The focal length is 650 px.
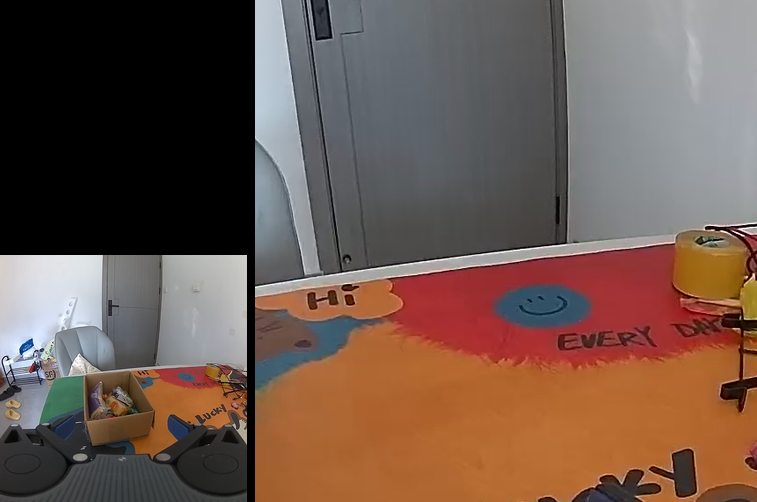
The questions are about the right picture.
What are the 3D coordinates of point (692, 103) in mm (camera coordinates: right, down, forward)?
(409, -319, 1357)

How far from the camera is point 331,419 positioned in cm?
47.6

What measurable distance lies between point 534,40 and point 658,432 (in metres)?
1.773

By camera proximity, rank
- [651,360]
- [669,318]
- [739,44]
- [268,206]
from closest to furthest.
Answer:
1. [651,360]
2. [669,318]
3. [268,206]
4. [739,44]

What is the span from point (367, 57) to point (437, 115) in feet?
0.945

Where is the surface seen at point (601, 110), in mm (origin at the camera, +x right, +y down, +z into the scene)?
(280, -403, 1857)

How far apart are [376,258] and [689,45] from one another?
127.6cm

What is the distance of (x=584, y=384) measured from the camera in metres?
0.520

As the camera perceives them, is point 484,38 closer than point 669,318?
No

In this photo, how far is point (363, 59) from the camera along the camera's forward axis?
6.311ft

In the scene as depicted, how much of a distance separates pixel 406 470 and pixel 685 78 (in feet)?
3.851

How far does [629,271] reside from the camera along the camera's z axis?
708 mm

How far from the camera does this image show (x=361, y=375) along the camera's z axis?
53.2 centimetres

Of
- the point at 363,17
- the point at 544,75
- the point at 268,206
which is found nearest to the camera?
the point at 268,206

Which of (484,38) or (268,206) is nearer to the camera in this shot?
(268,206)

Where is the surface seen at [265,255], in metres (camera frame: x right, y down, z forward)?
(-0.405, 0.003, 1.067)

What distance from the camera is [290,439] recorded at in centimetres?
45.4

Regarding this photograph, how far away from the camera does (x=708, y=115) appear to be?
1304 millimetres

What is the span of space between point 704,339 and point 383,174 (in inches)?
64.29

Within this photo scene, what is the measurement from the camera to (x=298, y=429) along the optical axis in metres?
0.463

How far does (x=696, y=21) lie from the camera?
1277 millimetres

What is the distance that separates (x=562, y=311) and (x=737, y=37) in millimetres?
796
